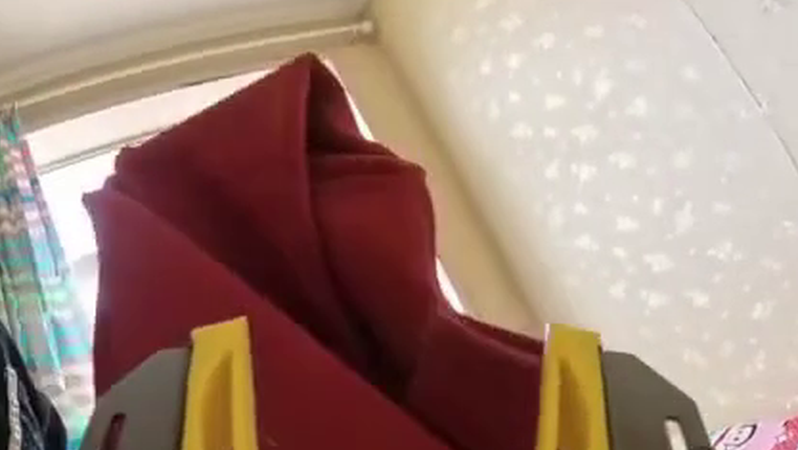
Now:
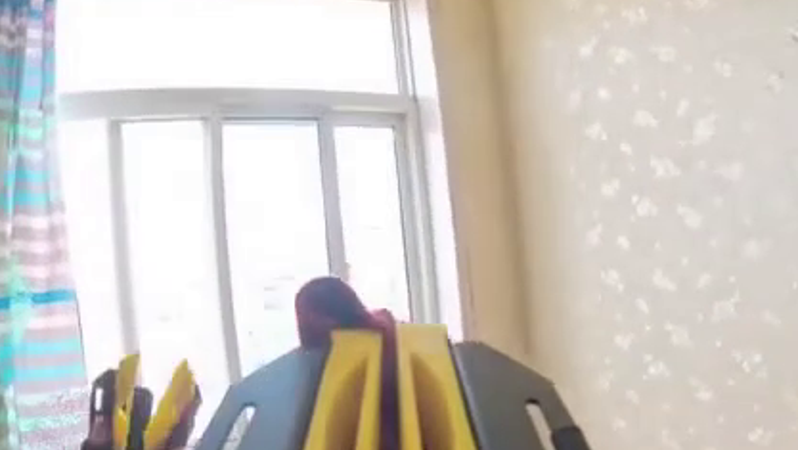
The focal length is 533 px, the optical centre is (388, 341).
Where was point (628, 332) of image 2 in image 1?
[618, 281]
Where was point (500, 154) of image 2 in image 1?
[454, 185]
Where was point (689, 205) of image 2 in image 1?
[618, 151]
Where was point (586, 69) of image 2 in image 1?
[493, 84]
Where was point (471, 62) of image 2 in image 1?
[400, 119]
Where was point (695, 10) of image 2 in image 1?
out of view
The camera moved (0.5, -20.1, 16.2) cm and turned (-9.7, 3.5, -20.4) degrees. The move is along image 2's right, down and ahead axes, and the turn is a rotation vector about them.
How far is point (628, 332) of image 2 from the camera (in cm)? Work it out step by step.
Same point in image 1: (618, 281)
Lens distortion: too large to triangulate
Depth by eye ≈ 163.0 cm
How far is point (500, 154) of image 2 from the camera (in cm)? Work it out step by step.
Same point in image 1: (454, 185)
Lens distortion: too large to triangulate
Depth by eye ≈ 206.2 cm
